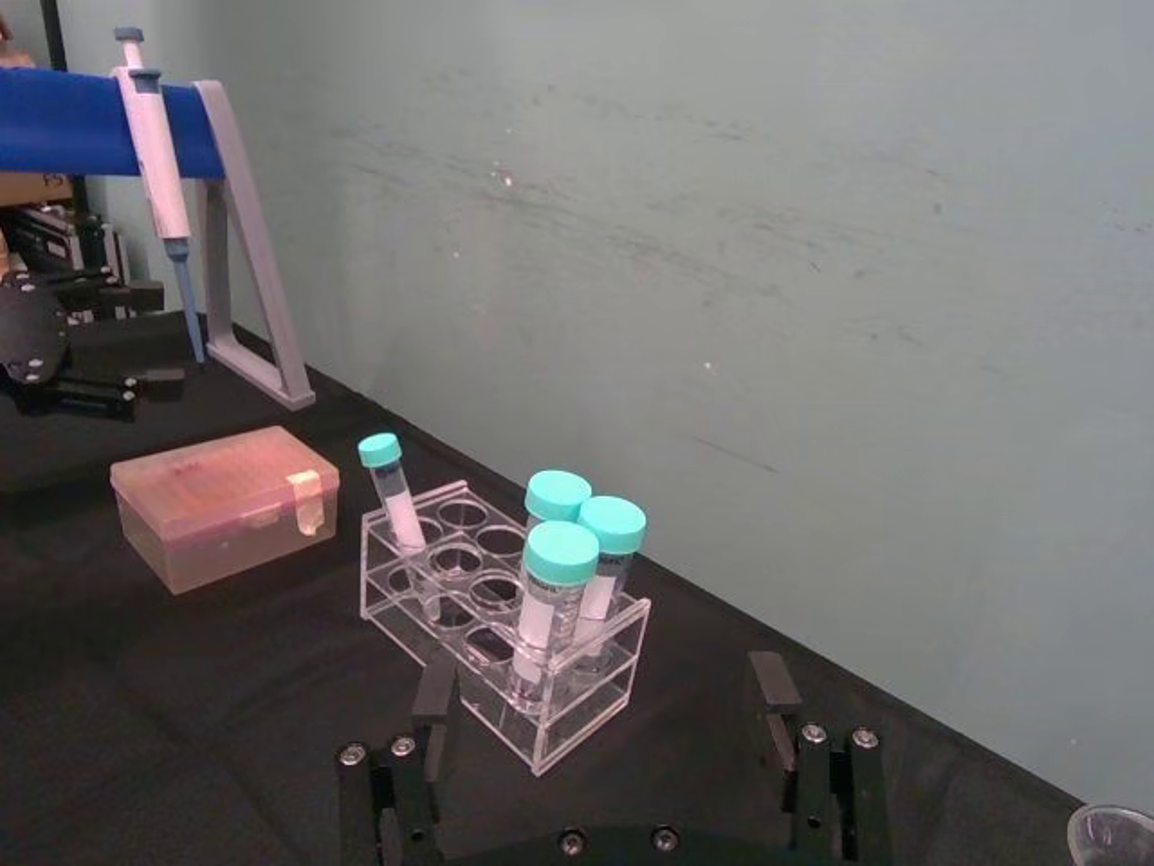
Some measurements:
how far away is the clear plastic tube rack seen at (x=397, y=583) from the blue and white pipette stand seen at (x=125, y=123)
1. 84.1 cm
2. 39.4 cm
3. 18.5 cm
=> 2
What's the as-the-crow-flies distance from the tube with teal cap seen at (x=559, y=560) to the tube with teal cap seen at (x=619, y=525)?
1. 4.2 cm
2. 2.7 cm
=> 1
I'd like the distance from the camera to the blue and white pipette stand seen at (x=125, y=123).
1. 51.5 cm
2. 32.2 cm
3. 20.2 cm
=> 1
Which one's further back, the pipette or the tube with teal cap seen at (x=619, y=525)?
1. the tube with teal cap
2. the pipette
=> 2
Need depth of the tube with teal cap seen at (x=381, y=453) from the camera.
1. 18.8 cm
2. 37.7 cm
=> 2
